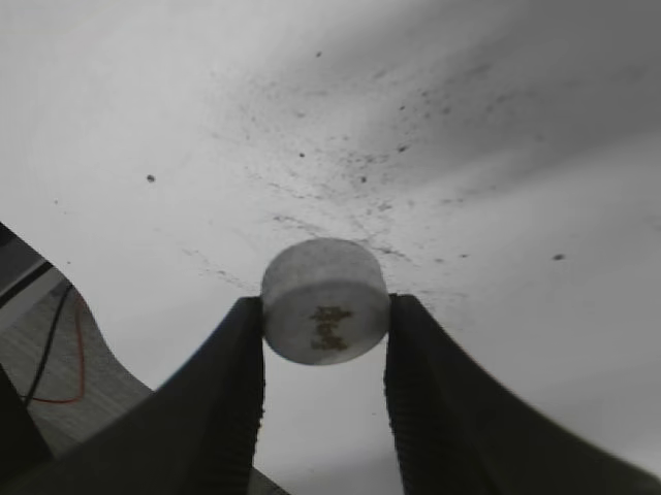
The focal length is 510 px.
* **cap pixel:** x=325, y=302
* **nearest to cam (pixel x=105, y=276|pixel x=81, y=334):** pixel x=105, y=276
